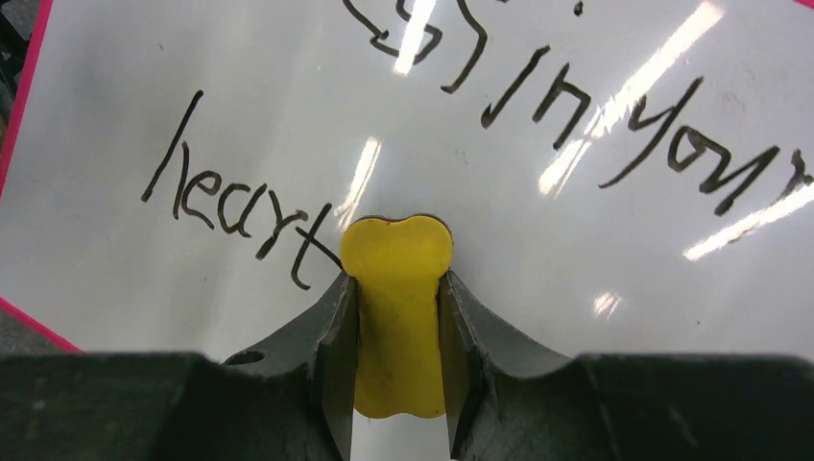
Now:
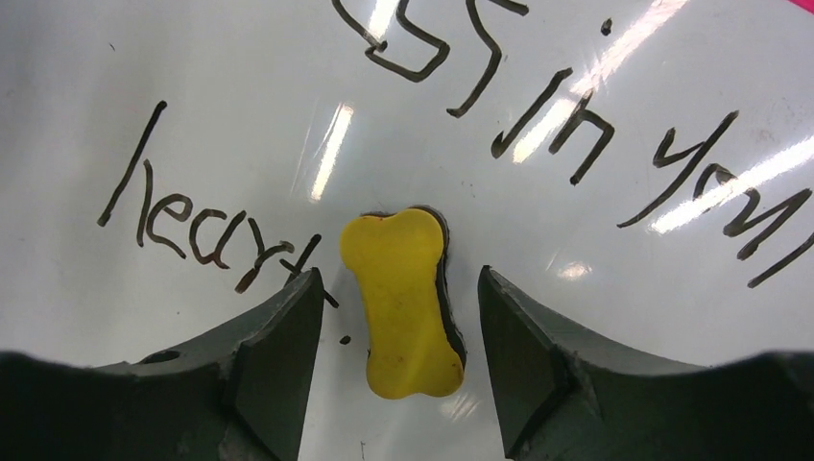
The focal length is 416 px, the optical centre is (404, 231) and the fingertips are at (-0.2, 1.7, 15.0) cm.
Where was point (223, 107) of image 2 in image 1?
[249, 93]
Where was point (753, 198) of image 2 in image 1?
[724, 156]
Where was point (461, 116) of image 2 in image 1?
[453, 92]
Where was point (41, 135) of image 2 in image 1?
[100, 124]
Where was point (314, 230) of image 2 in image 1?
[326, 200]
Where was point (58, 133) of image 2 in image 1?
[113, 121]
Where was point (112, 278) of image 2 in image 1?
[151, 248]
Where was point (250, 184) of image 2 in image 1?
[270, 162]
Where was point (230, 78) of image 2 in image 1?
[257, 68]
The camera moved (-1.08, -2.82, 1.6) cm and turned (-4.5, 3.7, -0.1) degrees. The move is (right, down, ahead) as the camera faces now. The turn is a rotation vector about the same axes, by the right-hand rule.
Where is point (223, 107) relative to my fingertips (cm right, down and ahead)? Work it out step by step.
Same point in image 1: (249, 93)
Lens distortion: small
Corrected for the turn = (249, 93) rotated by (4.5, -3.7, 0.1) degrees = (213, 51)
Parallax in y = 51 - 107 = -56 px
Pixels from centre = 51 - 231 = -180 px
Depth = (focal length * move down - pixels from centre * move ahead) / parallax = (416 * (-2.82) - (-180) * 1.6) / (-56) = (-1173.12 - (-288)) / (-56) = -885.12 / (-56) = 15.8 cm
Right of the camera ≈ -7.0 cm
Down from the camera ≈ -4.8 cm
From the fingertips = (right, down, depth) - fingertips = (-7.0, -4.8, 15.8) - (-0.2, 1.7, 15.0) = (-6.8, -6.5, 0.8) cm
Between the fingers? no
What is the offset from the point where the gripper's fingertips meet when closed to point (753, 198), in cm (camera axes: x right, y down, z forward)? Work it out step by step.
Same point in image 1: (724, 156)
Lens distortion: small
Corrected for the turn = (724, 156) rotated by (4.5, -3.7, 0.1) degrees = (688, 127)
Parallax in y = 127 - 198 = -71 px
Pixels from centre = 127 - 231 = -104 px
Depth = (focal length * move down - pixels from centre * move ahead) / parallax = (416 * (-2.82) - (-104) * 1.6) / (-71) = (-1173.12 - (-166.4)) / (-71) = -1006.72 / (-71) = 14.2 cm
Right of the camera = (x - centre x) * depth / focal length = (753 - 404) * 14.2 / 416 = 11.9 cm
Down from the camera = (y - centre y) * depth / focal length = (198 - 231) * 14.2 / 416 = -1.1 cm
From the fingertips = (right, down, depth) - fingertips = (11.9, -1.1, 14.2) - (-0.2, 1.7, 15.0) = (12.1, -2.8, -0.8) cm
Between the fingers? no
